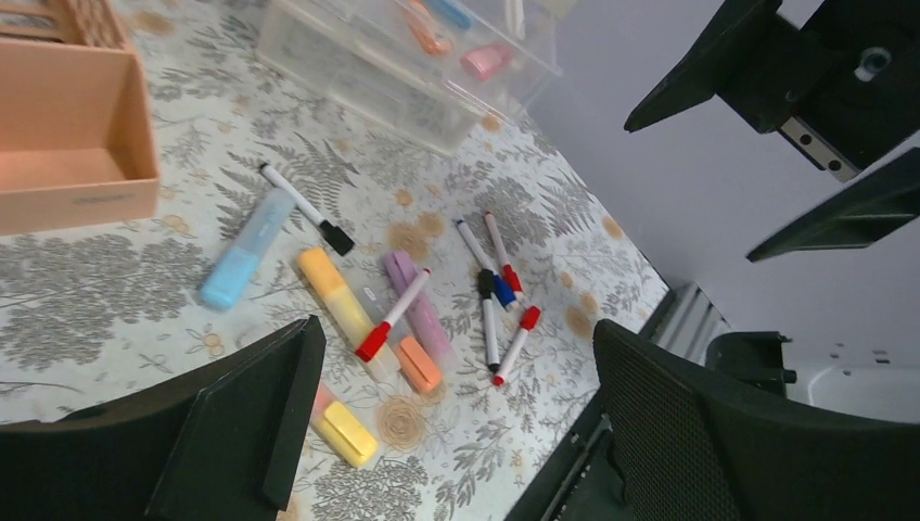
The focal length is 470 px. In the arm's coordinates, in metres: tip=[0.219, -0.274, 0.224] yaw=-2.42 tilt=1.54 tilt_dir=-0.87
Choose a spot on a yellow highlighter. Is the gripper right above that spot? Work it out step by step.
Yellow highlighter: pixel (336, 426)
Going straight down, the gripper lands at: (276, 470)
Offset right in the picture ~ 0.029 m
Offset up in the picture ~ 0.028 m
Picture right, in the arm's axes = (cos(yaw), sin(yaw)) = (cos(-2.42), sin(-2.42)) = (-0.751, -0.661)
Picture up, in the arm's axes = (-sin(yaw), cos(yaw)) = (0.661, -0.751)
Move = offset right * picture right + offset up * picture up = 0.029 * (-0.751, -0.661) + 0.028 * (0.661, -0.751) = (-0.003, -0.040) m
Target = tip + move = (0.219, -0.274) + (-0.003, -0.040) = (0.216, -0.314) m
Distance to move = sqrt((-0.003)**2 + (-0.040)**2) = 0.040 m
Lined up (within 0.02 m)? 0.040 >= 0.02, so no
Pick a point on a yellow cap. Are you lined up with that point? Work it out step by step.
Yellow cap: pixel (317, 266)
Going straight down, the gripper lands at: (276, 470)
Offset right in the picture ~ -0.009 m, ignoring height (the point only appears right of the landing spot because of the viewpoint)
Offset up in the picture ~ 0.145 m
Picture right, in the arm's axes = (cos(yaw), sin(yaw)) = (cos(-2.42), sin(-2.42)) = (-0.751, -0.661)
Picture up, in the arm's axes = (-sin(yaw), cos(yaw)) = (0.661, -0.751)
Move = offset right * picture right + offset up * picture up = -0.009 * (-0.751, -0.661) + 0.145 * (0.661, -0.751) = (0.103, -0.103) m
Target = tip + move = (0.219, -0.274) + (0.103, -0.103) = (0.322, -0.377) m
Distance to move = sqrt(0.103**2 + (-0.103)**2) = 0.146 m
Lined up (within 0.02 m)? 0.146 >= 0.02, so no
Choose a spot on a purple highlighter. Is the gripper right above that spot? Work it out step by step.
Purple highlighter: pixel (397, 263)
Going straight down, the gripper lands at: (276, 470)
Offset right in the picture ~ 0.059 m
Offset up in the picture ~ 0.177 m
Picture right, in the arm's axes = (cos(yaw), sin(yaw)) = (cos(-2.42), sin(-2.42)) = (-0.751, -0.661)
Picture up, in the arm's axes = (-sin(yaw), cos(yaw)) = (0.661, -0.751)
Move = offset right * picture right + offset up * picture up = 0.059 * (-0.751, -0.661) + 0.177 * (0.661, -0.751) = (0.073, -0.172) m
Target = tip + move = (0.219, -0.274) + (0.073, -0.172) = (0.292, -0.446) m
Distance to move = sqrt(0.073**2 + (-0.172)**2) = 0.187 m
Lined up (within 0.02 m)? 0.187 >= 0.02, so no
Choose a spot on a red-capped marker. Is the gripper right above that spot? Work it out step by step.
Red-capped marker: pixel (532, 315)
Going straight down, the gripper lands at: (276, 470)
Offset right in the picture ~ 0.213 m
Offset up in the picture ~ 0.177 m
Picture right, in the arm's axes = (cos(yaw), sin(yaw)) = (cos(-2.42), sin(-2.42)) = (-0.751, -0.661)
Picture up, in the arm's axes = (-sin(yaw), cos(yaw)) = (0.661, -0.751)
Move = offset right * picture right + offset up * picture up = 0.213 * (-0.751, -0.661) + 0.177 * (0.661, -0.751) = (-0.043, -0.274) m
Target = tip + move = (0.219, -0.274) + (-0.043, -0.274) = (0.176, -0.548) m
Distance to move = sqrt((-0.043)**2 + (-0.274)**2) = 0.277 m
Lined up (within 0.02 m)? 0.277 >= 0.02, so no
